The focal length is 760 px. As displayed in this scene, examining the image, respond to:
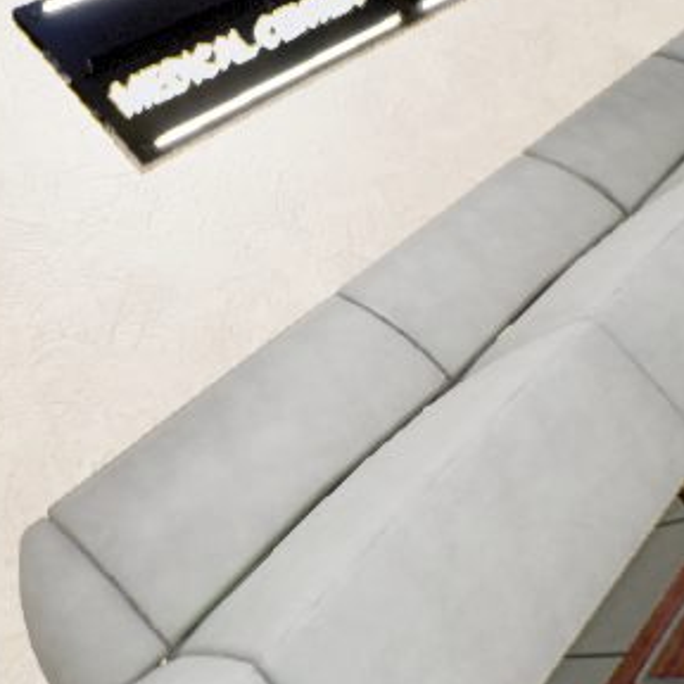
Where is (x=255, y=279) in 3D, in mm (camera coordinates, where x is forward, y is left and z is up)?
(2690, 321, 220)

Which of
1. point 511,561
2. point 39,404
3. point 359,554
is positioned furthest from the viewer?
point 39,404

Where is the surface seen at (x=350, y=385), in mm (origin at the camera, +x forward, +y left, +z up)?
(2353, -14, -139)

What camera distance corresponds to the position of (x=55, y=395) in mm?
2233

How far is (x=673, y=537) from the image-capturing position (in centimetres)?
205

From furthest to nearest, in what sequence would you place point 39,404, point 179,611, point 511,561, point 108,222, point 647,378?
point 108,222 → point 39,404 → point 647,378 → point 179,611 → point 511,561

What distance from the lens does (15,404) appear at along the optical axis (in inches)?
85.5

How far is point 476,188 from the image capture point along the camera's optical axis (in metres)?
3.12

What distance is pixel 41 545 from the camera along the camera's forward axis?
6.25 feet

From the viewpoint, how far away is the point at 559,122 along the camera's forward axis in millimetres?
3726

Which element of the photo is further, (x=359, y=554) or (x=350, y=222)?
(x=350, y=222)

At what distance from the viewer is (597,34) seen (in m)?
4.13

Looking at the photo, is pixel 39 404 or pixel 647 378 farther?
pixel 39 404

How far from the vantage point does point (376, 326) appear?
2.52 metres

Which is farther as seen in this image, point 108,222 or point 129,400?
point 108,222

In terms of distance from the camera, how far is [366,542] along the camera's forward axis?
1506 millimetres

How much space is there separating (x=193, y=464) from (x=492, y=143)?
214cm

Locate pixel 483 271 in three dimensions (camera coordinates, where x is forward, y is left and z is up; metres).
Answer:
(2.76, -0.48, 0.24)

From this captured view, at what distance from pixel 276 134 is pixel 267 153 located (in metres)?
0.11

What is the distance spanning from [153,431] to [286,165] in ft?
4.13

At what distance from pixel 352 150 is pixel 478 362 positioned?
3.64 ft

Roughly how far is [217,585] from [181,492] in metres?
0.27

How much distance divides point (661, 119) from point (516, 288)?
4.50ft
